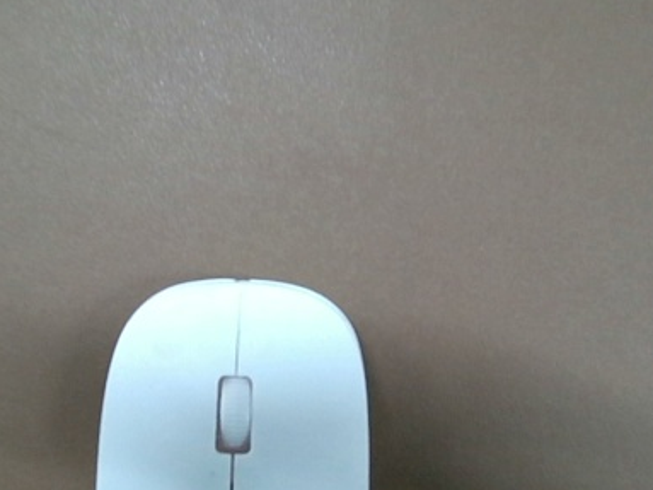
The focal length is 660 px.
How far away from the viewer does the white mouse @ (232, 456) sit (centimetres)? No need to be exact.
14 cm
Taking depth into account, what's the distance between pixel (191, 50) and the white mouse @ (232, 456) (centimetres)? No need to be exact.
9 cm
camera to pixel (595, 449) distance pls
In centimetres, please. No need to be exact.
16 cm
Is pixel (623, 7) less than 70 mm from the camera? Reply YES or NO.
NO
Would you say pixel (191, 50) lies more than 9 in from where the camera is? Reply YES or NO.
NO
